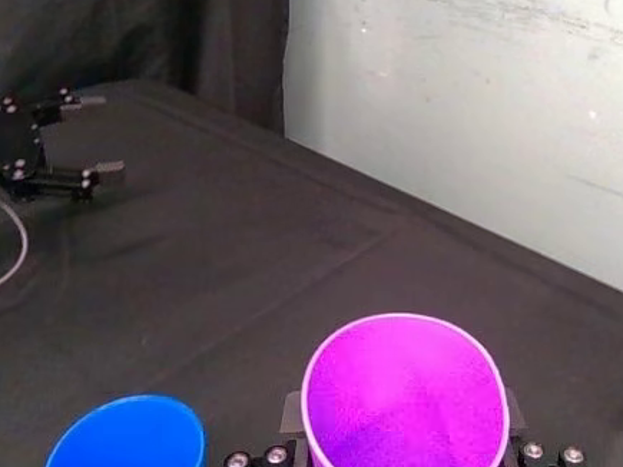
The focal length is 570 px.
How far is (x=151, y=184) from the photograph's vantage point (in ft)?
2.027

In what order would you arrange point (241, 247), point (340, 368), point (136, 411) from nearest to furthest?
point (340, 368)
point (136, 411)
point (241, 247)

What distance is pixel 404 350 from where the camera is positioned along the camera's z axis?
17.9 centimetres

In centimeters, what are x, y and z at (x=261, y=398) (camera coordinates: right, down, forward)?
(-3.2, 10.7, 36.9)

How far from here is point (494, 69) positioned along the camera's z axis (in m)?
0.741

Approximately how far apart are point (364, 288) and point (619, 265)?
0.430 m

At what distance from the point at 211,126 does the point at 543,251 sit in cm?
49.3

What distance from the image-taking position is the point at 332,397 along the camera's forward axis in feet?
0.589

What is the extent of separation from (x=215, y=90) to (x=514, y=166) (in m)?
0.523

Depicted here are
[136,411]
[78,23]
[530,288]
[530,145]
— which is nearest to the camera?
[136,411]

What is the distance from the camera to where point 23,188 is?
410 millimetres

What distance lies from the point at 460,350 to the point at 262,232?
0.378 meters

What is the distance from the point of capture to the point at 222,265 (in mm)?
492

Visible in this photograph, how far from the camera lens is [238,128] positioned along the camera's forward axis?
742 mm

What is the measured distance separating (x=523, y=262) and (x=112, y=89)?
2.188 ft

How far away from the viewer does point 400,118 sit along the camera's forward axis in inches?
35.76

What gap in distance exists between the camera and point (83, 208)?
0.579 meters

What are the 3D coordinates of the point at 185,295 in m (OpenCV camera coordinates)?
(-0.100, 0.050, 0.460)

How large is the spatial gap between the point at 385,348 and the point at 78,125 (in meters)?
0.684

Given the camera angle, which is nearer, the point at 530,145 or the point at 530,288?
the point at 530,288

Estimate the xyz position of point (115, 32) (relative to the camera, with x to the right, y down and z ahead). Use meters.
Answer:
(-0.284, -0.293, 0.845)

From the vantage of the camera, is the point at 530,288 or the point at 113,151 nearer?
the point at 530,288

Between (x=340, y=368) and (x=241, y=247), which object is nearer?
(x=340, y=368)
